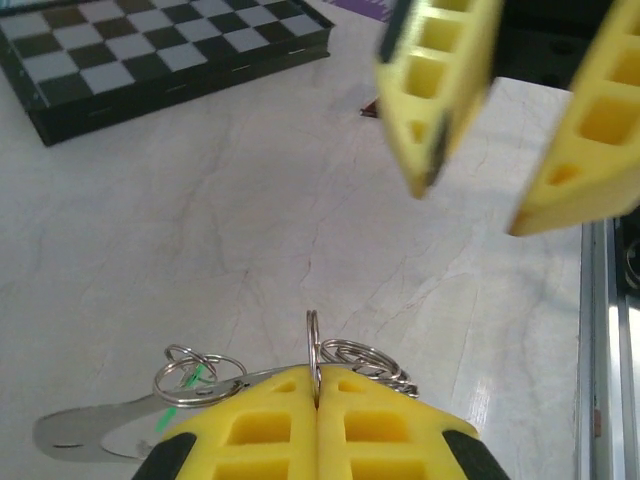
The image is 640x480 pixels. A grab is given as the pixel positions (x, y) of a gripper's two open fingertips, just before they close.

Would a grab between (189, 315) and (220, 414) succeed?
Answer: Yes

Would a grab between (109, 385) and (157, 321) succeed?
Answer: No

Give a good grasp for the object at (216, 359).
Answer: [[149, 409], [214, 337]]

